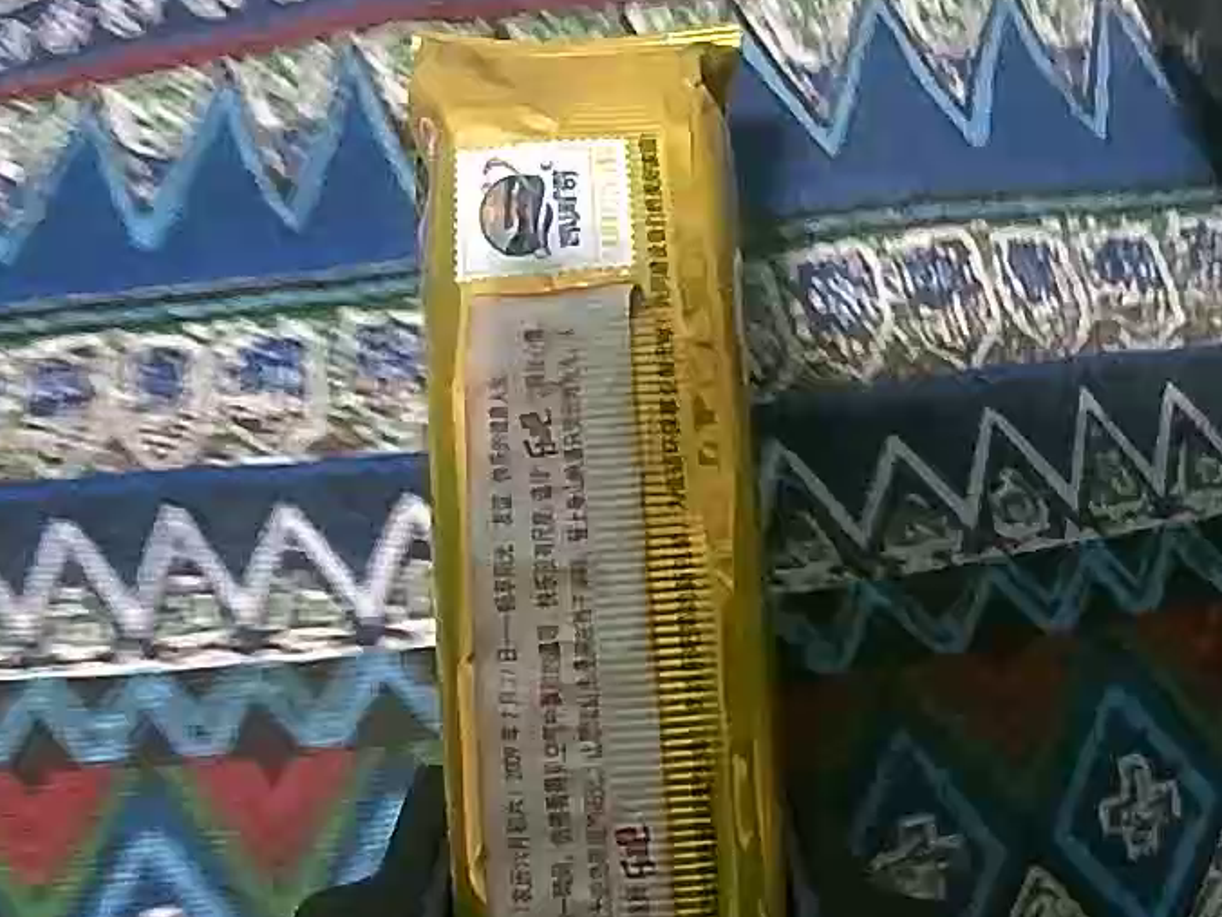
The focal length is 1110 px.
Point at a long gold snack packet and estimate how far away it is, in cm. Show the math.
Location: (601, 635)
Opposite edges: (455, 849), (778, 830)
Apparent span = √((778 - 455)² + (849 - 830)²) = 324 px
Real span ≈ 3.0 cm
Depth = focal length × real span / apparent span = 1110 × 3.0 / 324 = 10.3 cm
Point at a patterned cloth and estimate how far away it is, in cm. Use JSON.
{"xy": [78, 677], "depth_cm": 14.7}
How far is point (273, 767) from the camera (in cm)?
14.7
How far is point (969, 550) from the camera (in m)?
0.16
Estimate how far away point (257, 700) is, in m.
0.15
